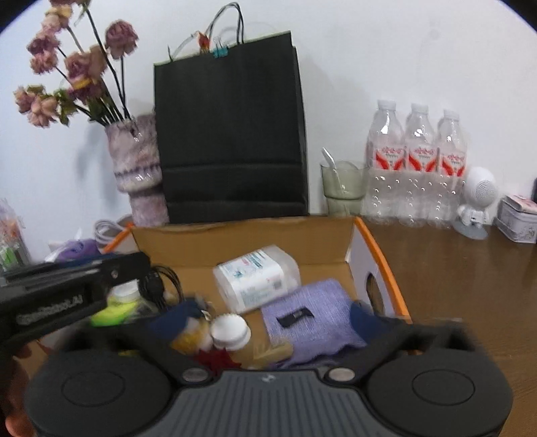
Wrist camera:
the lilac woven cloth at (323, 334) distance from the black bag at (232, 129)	31 cm
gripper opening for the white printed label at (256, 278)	5 cm
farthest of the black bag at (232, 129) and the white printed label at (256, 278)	the black bag
